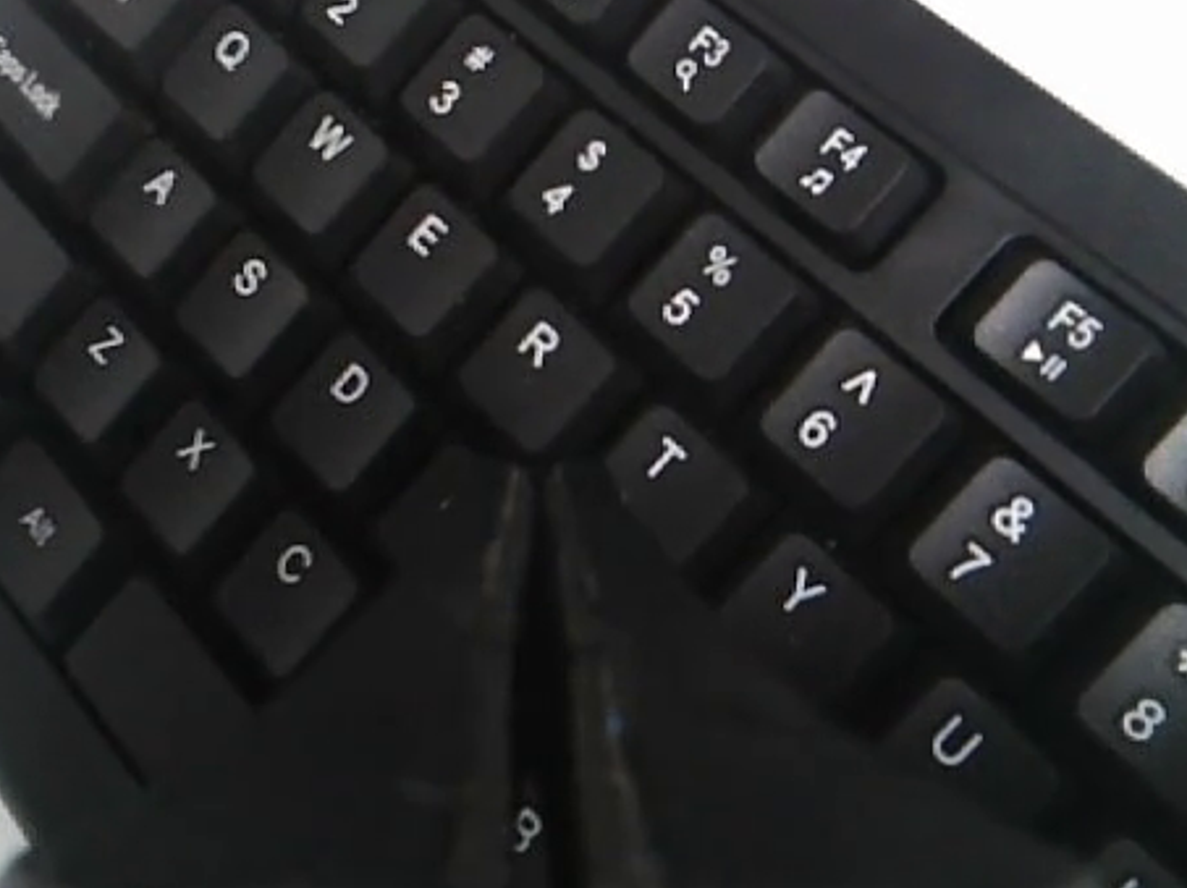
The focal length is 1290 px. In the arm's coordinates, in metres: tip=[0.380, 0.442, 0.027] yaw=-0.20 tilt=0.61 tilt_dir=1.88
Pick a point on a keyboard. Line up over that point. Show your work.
Keyboard: pixel (407, 119)
Where the gripper would land: (585, 607)
Offset right in the image ≈ -0.023 m
Offset up in the image ≈ 0.055 m
Image right, in the arm's axes = (cos(yaw), sin(yaw)) = (cos(-0.20), sin(-0.20)) = (0.980, -0.199)
Image up, in the arm's axes = (-sin(yaw), cos(yaw)) = (0.199, 0.980)
Move = offset right × image right + offset up × image up = -0.023 × (0.980, -0.199) + 0.055 × (0.199, 0.980) = (-0.012, 0.058) m
New position = tip + move = (0.380, 0.442) + (-0.012, 0.058) = (0.368, 0.500) m
Distance to move = √((-0.012)² + 0.058²) = 0.059 m
Lined up to begin with (within 0.02 m)? 0.059 ≥ 0.02, so no
